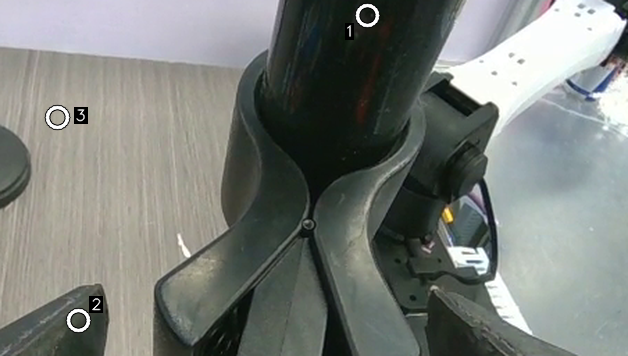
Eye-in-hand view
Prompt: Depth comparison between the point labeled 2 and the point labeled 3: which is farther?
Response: the point labeled 3

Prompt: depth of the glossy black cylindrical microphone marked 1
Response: 115 millimeters

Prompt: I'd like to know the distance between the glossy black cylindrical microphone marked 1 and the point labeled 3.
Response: 527 millimeters

